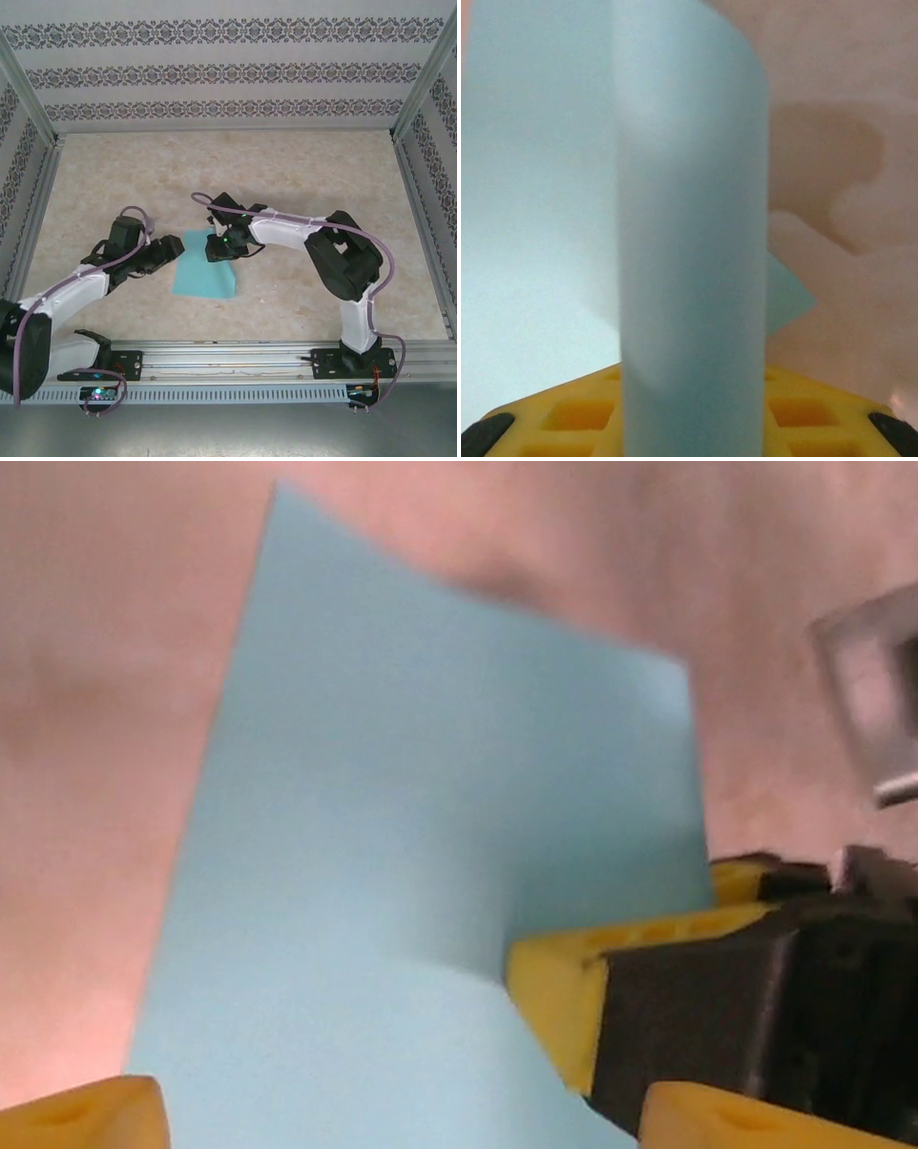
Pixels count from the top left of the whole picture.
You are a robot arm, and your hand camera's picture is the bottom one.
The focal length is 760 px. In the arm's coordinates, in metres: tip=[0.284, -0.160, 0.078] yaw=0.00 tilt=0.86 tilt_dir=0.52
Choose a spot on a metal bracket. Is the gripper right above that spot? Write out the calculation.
Metal bracket: pixel (893, 689)
Going straight down, the gripper lands at: (142, 1004)
Gap right in the picture: about 0.101 m
Gap up in the picture: about 0.059 m
Picture right, in the arm's axes = (cos(yaw), sin(yaw)) = (cos(0.00), sin(0.00)) = (1.000, 0.000)
Picture up, in the arm's axes = (-sin(yaw), cos(yaw)) = (0.000, 1.000)
Move = gap right * picture right + gap up * picture up = 0.101 * (1.000, 0.000) + 0.059 * (0.000, 1.000) = (0.101, 0.059) m
Goal = tip + move = (0.284, -0.160) + (0.101, 0.059) = (0.385, -0.101) m
Length of the move = sqrt(0.101^2 + 0.059^2) = 0.117 m
Lined up (within 0.02 m)? 0.117 >= 0.02, so no
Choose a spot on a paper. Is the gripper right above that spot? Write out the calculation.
Paper: pixel (372, 951)
Going straight down, the gripper lands at: (142, 1004)
Gap right in the picture: about 0.057 m
Gap up in the picture: about 0.002 m
Picture right, in the arm's axes = (cos(yaw), sin(yaw)) = (cos(0.00), sin(0.00)) = (1.000, 0.000)
Picture up, in the arm's axes = (-sin(yaw), cos(yaw)) = (0.000, 1.000)
Move = gap right * picture right + gap up * picture up = 0.057 * (1.000, 0.000) + 0.002 * (0.000, 1.000) = (0.057, 0.002) m
Goal = tip + move = (0.284, -0.160) + (0.057, 0.002) = (0.341, -0.158) m
Length of the move = sqrt(0.057^2 + 0.002^2) = 0.057 m
Lined up (within 0.02 m)? 0.057 >= 0.02, so no
